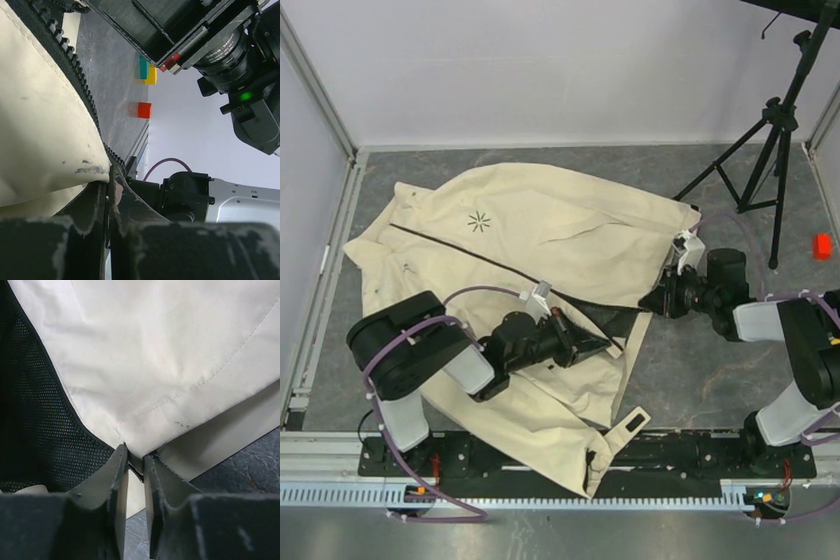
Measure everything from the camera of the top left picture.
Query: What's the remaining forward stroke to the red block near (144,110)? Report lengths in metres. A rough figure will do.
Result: Roughly 0.31 m ahead of the tips.
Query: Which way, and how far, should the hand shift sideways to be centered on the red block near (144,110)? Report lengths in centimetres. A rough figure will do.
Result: 7 cm right or so.
